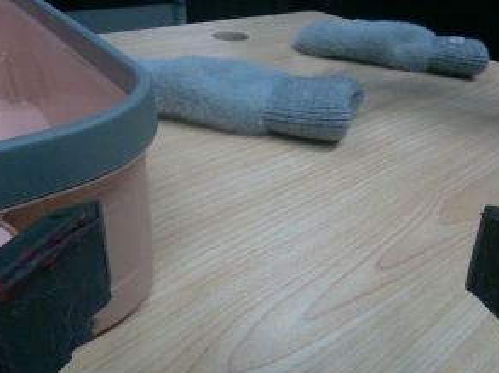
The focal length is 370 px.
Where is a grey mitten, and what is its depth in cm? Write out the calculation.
Position in the image: (395, 45)
Edge pixels: (300, 31), (487, 58)
Size in pixels = √((487 - 300)² + (58 - 31)²) = 189 px
Actual size ≈ 21.4 cm
Distance from the camera = focal length × actual size / size in pixels = 370 × 21.4 / 189 = 41.9 cm
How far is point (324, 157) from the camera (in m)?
0.265
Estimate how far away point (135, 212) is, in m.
0.127
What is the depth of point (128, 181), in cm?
11.7
